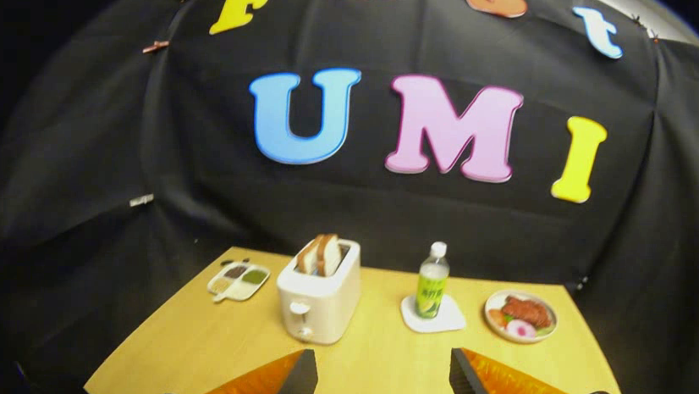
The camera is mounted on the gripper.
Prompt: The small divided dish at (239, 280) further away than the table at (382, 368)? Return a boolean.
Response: true

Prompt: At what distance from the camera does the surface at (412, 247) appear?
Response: 80.8 centimeters

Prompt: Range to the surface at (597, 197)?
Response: 63.0 centimeters

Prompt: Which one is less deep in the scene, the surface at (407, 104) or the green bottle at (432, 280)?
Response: the green bottle at (432, 280)

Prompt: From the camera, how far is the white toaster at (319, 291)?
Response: 46.1 centimeters

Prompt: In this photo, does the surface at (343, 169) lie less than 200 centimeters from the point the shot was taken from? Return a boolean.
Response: true

